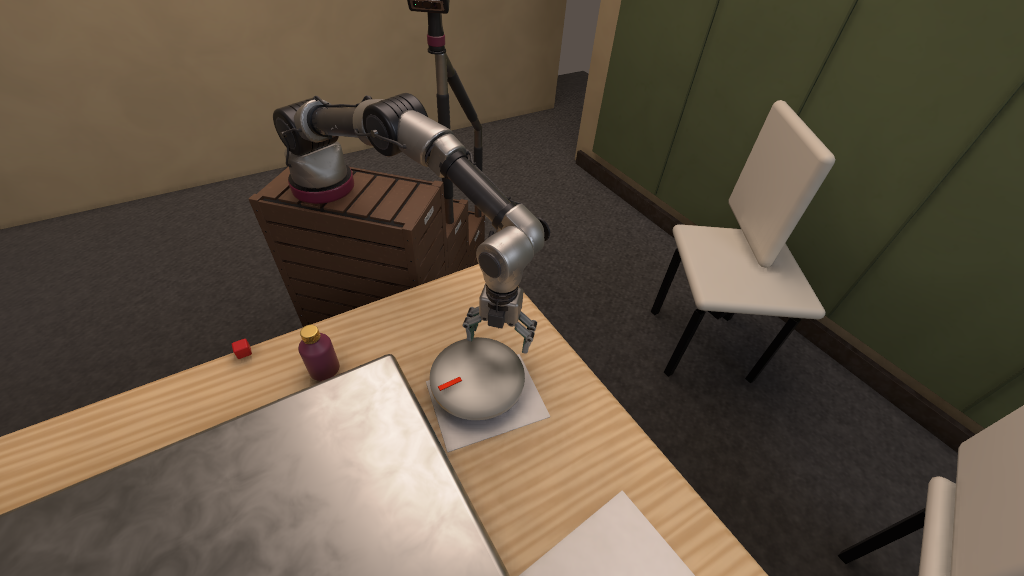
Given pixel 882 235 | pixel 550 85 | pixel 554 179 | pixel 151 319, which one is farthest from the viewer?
pixel 550 85

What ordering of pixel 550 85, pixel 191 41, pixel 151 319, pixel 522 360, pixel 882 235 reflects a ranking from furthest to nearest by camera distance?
pixel 550 85
pixel 191 41
pixel 151 319
pixel 882 235
pixel 522 360

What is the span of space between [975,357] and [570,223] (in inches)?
72.27

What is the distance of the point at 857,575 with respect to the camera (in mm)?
1462

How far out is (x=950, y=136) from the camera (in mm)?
1484

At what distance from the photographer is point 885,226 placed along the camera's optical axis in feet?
5.67

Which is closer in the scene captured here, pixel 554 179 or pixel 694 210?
pixel 694 210

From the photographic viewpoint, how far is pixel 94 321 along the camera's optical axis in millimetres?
2023

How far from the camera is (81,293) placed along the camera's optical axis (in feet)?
7.01

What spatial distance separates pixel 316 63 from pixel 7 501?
2624 millimetres

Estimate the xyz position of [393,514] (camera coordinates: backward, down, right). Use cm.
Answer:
(-68.6, 34.5, -18.0)

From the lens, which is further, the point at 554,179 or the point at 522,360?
the point at 554,179

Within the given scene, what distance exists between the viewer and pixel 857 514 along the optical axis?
159.9 centimetres

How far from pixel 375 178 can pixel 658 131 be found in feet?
5.69

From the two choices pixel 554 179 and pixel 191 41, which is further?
pixel 554 179

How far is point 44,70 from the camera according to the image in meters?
2.14

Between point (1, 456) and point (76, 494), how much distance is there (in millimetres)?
300

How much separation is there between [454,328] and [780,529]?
1371 mm

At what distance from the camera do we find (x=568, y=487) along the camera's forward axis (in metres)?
0.83

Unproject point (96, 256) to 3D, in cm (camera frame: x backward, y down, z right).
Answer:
(-231.7, -16.2, -213.5)

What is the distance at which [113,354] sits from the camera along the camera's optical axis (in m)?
1.91

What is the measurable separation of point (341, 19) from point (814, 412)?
125.26 inches

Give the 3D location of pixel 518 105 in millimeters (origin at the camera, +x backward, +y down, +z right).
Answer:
(-3688, -1493, 53)
